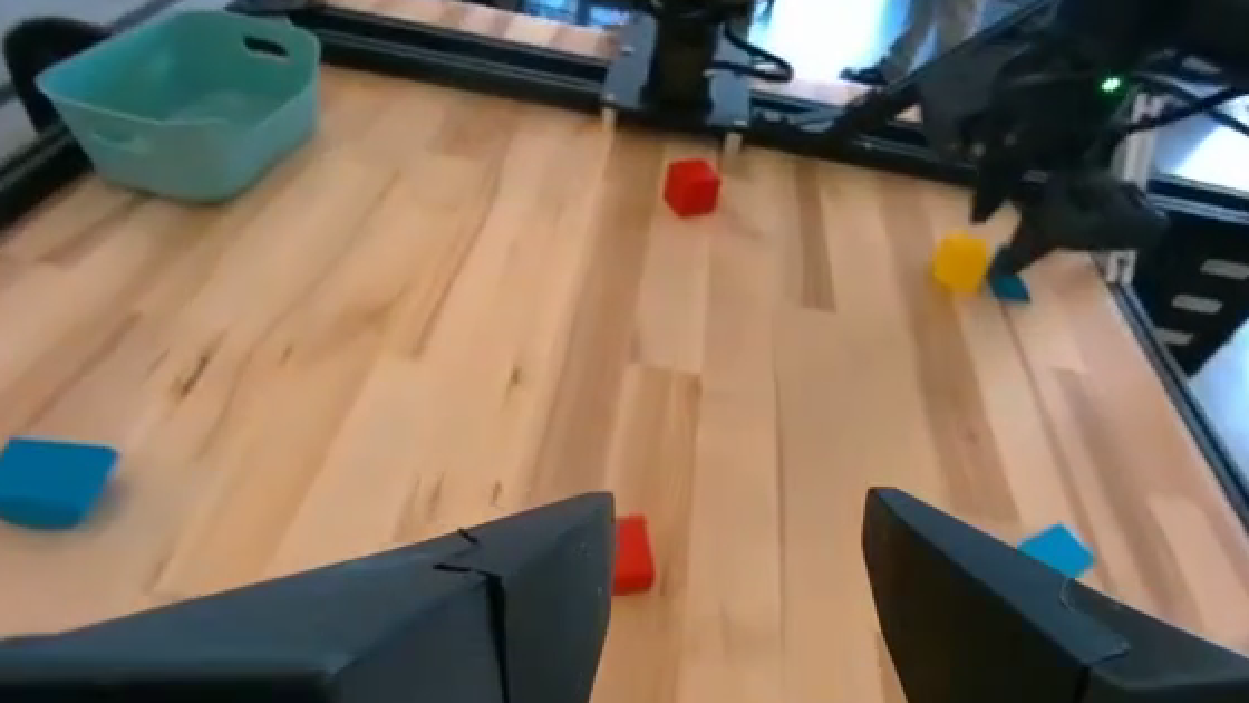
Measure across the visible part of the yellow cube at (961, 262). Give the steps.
Real size ≈ 4.0 cm
Edges: (961, 235), (961, 291)
Size in pixels = 291 − 235 = 56 px
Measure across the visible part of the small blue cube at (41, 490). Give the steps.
Real size ≈ 3.5 cm
Edges: (38, 527), (46, 440)
Size in pixels = √((46 − 38)² + (527 − 440)²) = 87 px
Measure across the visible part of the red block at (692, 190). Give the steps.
Real size ≈ 4.0 cm
Edges: (692, 159), (692, 215)
Size in pixels = 215 − 159 = 56 px
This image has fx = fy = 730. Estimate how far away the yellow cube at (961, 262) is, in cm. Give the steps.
Distance = focal length × real size ÷ size in pixels = 730 × 4.0 ÷ 56 = 52.1 cm
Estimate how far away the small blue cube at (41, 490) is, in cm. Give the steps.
Distance = focal length × real size ÷ size in pixels = 730 × 3.5 ÷ 87 = 29.4 cm
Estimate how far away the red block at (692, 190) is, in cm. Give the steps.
Distance = focal length × real size ÷ size in pixels = 730 × 4.0 ÷ 56 = 52.1 cm
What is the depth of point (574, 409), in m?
0.387
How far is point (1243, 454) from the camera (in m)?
1.817
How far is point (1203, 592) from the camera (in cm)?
37.5
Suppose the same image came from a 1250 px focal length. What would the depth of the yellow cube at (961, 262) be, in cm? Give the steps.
Distance = focal length × real size ÷ size in pixels = 1250 × 4.0 ÷ 56 = 89.3 cm
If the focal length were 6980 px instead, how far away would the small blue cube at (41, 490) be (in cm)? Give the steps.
Distance = focal length × real size ÷ size in pixels = 6980 × 3.5 ÷ 87 = 280.8 cm
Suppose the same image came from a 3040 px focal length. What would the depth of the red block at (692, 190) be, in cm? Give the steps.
Distance = focal length × real size ÷ size in pixels = 3040 × 4.0 ÷ 56 = 217.1 cm
